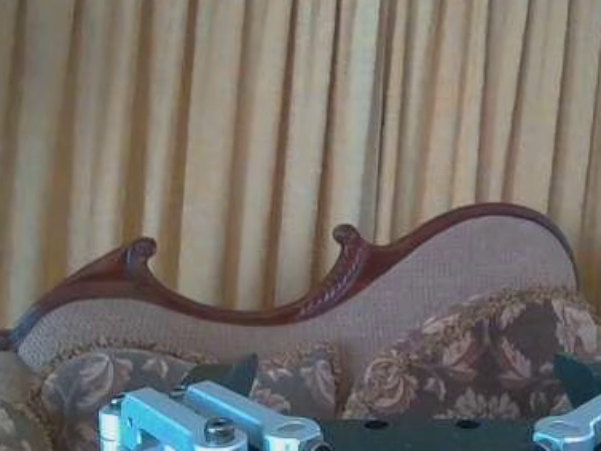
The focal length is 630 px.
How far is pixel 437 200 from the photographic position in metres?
2.450

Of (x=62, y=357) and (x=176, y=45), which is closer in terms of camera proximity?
(x=62, y=357)

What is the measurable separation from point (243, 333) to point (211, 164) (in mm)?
717

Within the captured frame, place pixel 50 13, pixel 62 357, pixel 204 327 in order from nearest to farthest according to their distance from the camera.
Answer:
pixel 62 357, pixel 204 327, pixel 50 13

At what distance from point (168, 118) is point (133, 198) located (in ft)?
0.962

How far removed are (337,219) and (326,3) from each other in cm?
76.9

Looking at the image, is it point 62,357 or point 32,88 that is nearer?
point 62,357

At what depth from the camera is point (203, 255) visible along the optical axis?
7.297 feet

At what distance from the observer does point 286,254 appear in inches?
89.97

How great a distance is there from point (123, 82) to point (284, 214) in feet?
2.273

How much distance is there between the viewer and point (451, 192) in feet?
7.996

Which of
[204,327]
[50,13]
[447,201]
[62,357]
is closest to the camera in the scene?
[62,357]

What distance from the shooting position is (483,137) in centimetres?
243.7

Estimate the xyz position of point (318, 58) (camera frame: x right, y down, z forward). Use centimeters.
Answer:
(6.5, -59.6, 223.8)

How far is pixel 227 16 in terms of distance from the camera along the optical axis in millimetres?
2190

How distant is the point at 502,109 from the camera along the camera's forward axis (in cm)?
245.0

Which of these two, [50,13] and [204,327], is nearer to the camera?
[204,327]

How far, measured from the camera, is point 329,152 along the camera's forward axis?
228.0 centimetres

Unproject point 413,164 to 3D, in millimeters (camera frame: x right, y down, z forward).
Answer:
(442, -237, 2418)

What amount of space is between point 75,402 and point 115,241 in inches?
32.67

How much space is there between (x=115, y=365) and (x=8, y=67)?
115.1 centimetres

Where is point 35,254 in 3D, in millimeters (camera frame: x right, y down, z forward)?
(-849, 92, 2142)

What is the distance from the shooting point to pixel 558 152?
8.226 ft
